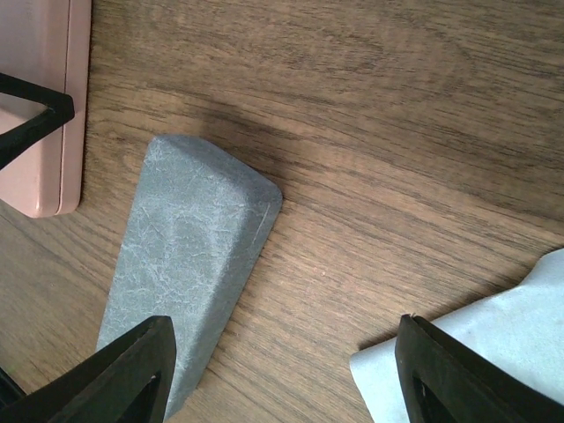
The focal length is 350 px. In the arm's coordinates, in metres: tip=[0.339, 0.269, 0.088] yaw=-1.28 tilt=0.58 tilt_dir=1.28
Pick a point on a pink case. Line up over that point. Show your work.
Pink case: at (44, 33)
Where the gripper would land: (361, 267)
Offset right in the image ≈ -0.184 m
Offset up in the image ≈ 0.124 m
Image right, in the arm's axes = (cos(yaw), sin(yaw)) = (cos(-1.28), sin(-1.28)) = (0.287, -0.958)
Image up, in the arm's axes = (-sin(yaw), cos(yaw)) = (0.958, 0.287)
Move = offset right × image right + offset up × image up = -0.184 × (0.287, -0.958) + 0.124 × (0.958, 0.287) = (0.066, 0.212) m
New position = tip + move = (0.339, 0.269) + (0.066, 0.212) = (0.405, 0.481) m
Length of the move = √(0.066² + 0.212²) = 0.222 m
Lined up before the move (within 0.02 m)? 0.222 ≥ 0.02, so no
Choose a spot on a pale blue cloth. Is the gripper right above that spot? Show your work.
Pale blue cloth: at (514, 328)
Where the gripper would land: (361, 267)
Offset right in the image ≈ 0.060 m
Offset up in the image ≈ -0.015 m
Image right, in the arm's axes = (cos(yaw), sin(yaw)) = (cos(-1.28), sin(-1.28)) = (0.287, -0.958)
Image up, in the arm's axes = (-sin(yaw), cos(yaw)) = (0.958, 0.287)
Move = offset right × image right + offset up × image up = 0.060 × (0.287, -0.958) + (-0.015) × (0.958, 0.287) = (0.003, -0.062) m
New position = tip + move = (0.339, 0.269) + (0.003, -0.062) = (0.342, 0.207) m
Length of the move = √(0.003² + (-0.062)²) = 0.062 m
Lined up (within 0.02 m)? 0.062 ≥ 0.02, so no
